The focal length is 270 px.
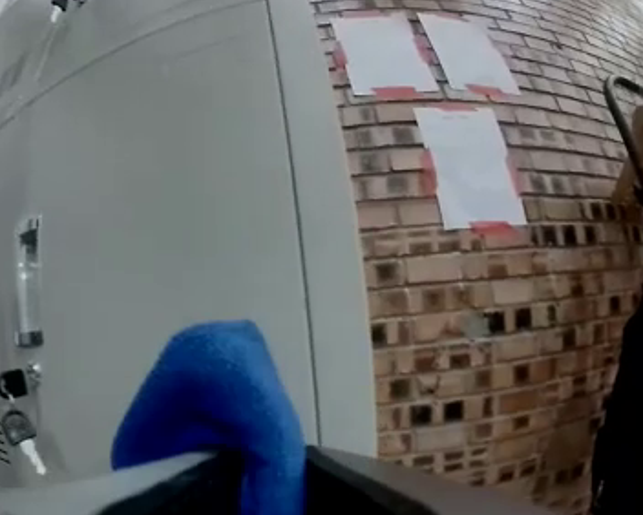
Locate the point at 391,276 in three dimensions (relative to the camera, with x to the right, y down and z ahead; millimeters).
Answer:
(146, 37, 576)

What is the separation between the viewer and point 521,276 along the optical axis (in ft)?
1.877

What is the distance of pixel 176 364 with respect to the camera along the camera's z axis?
8.5 centimetres

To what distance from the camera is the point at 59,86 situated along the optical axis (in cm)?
18.5

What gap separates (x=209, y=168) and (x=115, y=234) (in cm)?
7.7

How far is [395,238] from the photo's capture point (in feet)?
1.934

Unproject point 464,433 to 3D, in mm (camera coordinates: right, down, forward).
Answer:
(336, 372, 515)

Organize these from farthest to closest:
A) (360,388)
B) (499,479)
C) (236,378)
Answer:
(499,479), (360,388), (236,378)

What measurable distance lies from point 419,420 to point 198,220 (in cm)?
59.6

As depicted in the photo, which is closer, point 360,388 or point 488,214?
point 360,388

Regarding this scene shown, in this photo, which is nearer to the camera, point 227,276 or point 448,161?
point 227,276

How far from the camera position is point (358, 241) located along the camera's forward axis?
15.0 centimetres

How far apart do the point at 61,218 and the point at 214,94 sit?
0.486 ft

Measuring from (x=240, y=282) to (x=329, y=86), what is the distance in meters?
0.133

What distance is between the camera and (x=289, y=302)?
0.146 metres

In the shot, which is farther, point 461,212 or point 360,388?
point 461,212

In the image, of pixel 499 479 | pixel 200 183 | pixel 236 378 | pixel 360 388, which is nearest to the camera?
pixel 236 378

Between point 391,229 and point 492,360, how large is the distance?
1.178 feet

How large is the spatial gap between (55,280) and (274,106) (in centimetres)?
20.0

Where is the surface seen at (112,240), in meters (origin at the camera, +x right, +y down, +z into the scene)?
(-0.137, -0.017, 0.154)

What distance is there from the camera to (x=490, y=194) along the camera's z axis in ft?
1.986

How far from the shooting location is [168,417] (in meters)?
0.081

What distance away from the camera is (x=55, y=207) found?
0.160 m
